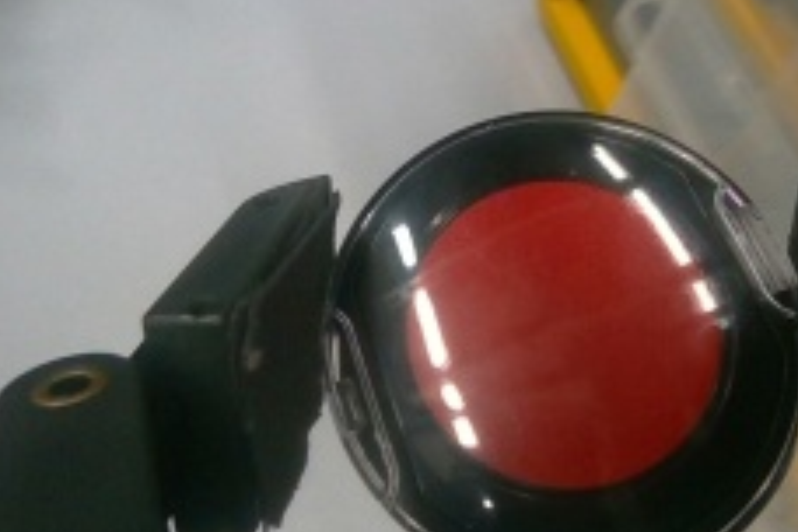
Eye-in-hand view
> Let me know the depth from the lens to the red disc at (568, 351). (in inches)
around 3.2 inches
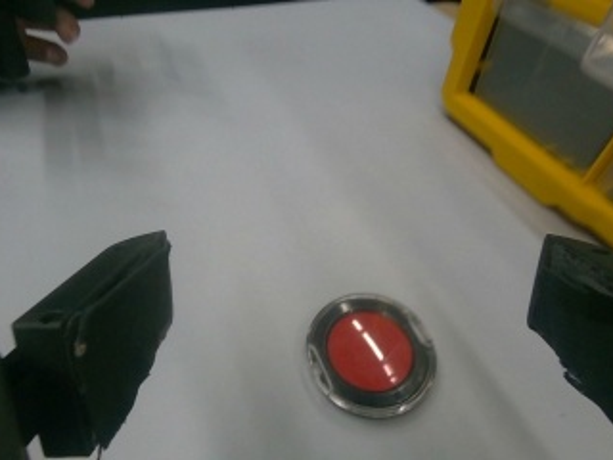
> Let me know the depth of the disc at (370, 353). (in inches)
around 7.7 inches
